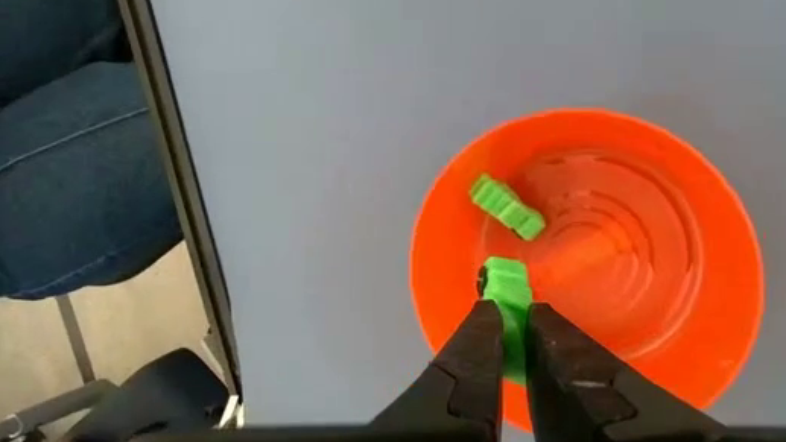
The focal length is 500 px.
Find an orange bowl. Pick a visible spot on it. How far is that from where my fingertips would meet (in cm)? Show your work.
Where the fingertips would meet: at (516, 326), depth ≈ 10.9 cm
Orange bowl: at (642, 258), depth ≈ 19.6 cm
Ahead = object depth - fingertip depth = 19.6 - 10.9 = 8.7 cm
Right of the fingertips ≈ 5.9 cm
Down from the fingertips ≈ -1.2 cm
Straight-line distance = √(ahead² + right² + down²) = √(8.7² + 5.9² + (-1.2)²) = 10.6 cm
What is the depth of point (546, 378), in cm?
8.0
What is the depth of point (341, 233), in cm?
24.6
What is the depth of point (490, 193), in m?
0.188
